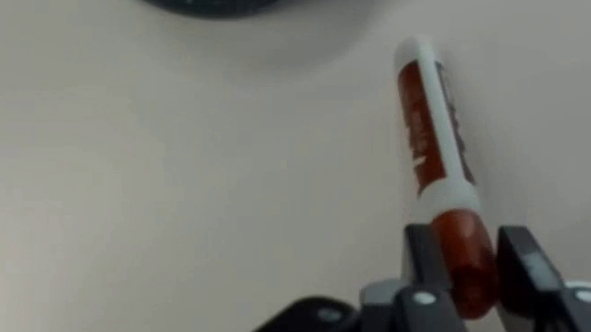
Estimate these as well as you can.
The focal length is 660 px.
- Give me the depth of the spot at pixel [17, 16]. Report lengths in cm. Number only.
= 24.5
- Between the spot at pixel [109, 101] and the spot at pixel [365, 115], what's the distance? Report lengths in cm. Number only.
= 9.2
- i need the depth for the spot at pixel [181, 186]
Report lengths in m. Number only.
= 0.230
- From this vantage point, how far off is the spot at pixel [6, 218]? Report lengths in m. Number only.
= 0.219
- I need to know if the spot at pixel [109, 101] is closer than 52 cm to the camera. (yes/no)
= yes
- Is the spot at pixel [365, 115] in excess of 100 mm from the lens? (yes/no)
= yes
